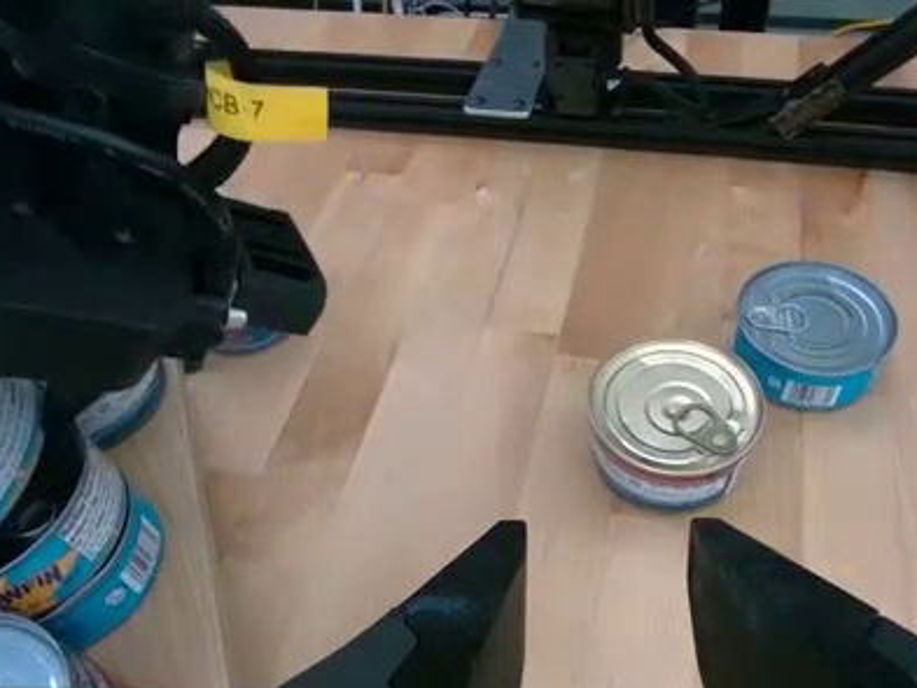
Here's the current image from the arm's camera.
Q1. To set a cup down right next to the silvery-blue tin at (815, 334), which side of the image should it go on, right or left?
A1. right

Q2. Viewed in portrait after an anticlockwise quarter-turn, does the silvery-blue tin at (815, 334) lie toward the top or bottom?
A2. top

